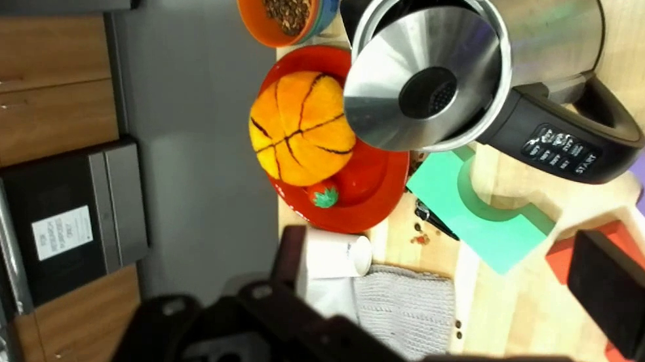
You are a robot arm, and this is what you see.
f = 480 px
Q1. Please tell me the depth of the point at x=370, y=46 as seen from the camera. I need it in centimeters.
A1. About 28.9 centimeters

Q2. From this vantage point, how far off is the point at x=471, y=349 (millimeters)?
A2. About 625 millimeters

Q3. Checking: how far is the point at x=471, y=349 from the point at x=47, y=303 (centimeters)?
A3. About 256.6 centimeters

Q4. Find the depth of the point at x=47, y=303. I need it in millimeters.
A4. About 2573 millimeters

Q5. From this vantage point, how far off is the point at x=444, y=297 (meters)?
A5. About 0.618 meters

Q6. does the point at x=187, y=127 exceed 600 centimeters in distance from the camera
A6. No

